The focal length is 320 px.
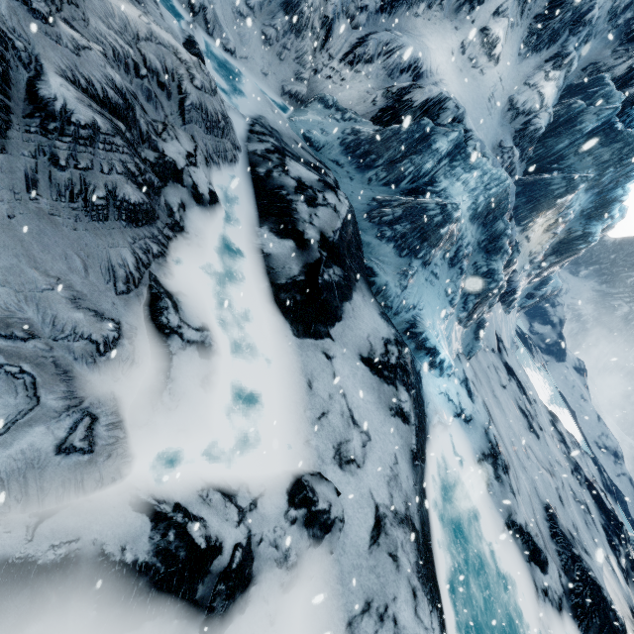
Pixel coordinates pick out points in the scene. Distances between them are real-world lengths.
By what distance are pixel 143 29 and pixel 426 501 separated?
11.7 metres

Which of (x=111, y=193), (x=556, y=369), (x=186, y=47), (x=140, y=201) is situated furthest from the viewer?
(x=556, y=369)

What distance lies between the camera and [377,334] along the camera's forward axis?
329 inches

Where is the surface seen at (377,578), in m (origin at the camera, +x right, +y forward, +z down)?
(0.98, 5.09, 4.19)

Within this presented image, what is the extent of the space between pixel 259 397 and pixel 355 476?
2.29 metres

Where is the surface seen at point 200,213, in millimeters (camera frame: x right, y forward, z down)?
(-2288, 6230, -2035)

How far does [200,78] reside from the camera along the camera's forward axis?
23.1 ft

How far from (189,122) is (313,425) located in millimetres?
6767

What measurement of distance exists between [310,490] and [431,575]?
3.39m

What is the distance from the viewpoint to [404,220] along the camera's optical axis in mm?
11523

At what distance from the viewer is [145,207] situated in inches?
183

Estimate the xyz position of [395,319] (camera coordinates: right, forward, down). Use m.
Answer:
(2.66, 10.70, 0.08)

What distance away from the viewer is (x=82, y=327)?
3.62 metres

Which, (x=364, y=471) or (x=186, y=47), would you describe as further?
(x=186, y=47)

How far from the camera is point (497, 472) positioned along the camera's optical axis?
1134cm

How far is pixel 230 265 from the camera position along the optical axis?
6.52 meters

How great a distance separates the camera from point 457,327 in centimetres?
1411

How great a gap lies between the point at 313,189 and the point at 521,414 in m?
17.8

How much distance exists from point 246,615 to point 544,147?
102 ft

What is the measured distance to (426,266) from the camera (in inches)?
478

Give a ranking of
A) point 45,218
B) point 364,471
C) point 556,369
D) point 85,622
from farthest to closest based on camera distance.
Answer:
point 556,369
point 364,471
point 45,218
point 85,622

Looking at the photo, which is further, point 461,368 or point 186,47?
point 461,368
